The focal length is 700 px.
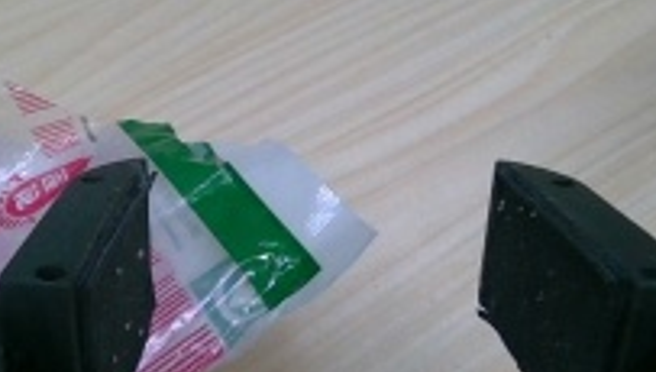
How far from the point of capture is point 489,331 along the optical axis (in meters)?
0.177

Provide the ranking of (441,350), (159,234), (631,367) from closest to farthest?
(631,367) → (159,234) → (441,350)

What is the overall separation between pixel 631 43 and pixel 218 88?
13.6 centimetres

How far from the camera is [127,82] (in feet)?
0.766

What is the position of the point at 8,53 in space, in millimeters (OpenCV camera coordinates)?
(-115, -48, 244)

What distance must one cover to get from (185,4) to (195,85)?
1.69 inches

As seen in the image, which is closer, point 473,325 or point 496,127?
point 473,325

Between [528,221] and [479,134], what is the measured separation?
0.122 m

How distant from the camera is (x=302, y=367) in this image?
17.1 cm

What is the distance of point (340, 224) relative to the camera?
14.1 cm

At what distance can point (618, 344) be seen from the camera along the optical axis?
79mm

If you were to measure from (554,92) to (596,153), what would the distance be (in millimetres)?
26

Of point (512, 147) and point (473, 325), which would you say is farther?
point (512, 147)

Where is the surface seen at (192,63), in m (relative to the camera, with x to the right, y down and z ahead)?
(-0.047, -0.042, 0.238)

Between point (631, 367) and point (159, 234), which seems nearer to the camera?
point (631, 367)

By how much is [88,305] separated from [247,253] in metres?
0.055

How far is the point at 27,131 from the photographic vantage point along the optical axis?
165 mm

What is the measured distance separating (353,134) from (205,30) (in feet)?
0.235

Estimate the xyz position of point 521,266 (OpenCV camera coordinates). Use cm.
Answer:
(2.7, 1.1, 9.9)

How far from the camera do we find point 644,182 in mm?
204

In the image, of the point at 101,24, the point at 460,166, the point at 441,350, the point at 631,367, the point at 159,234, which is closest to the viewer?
the point at 631,367

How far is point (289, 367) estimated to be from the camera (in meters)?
0.171

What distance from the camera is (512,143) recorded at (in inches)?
8.40
